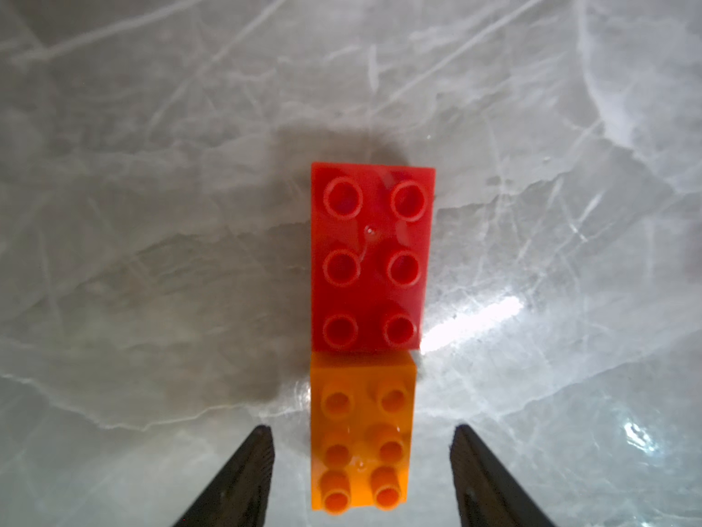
**Question:** If the photo is trimmed a little at a time from the top, which of the orange brick at pixel (361, 442) or the red brick at pixel (374, 256) gets cut off first?
**Answer:** The red brick.

**Question:** Would the red brick at pixel (374, 256) have a smaller row number than the orange brick at pixel (361, 442) in an image array where row 0 is the top?
**Answer:** Yes.

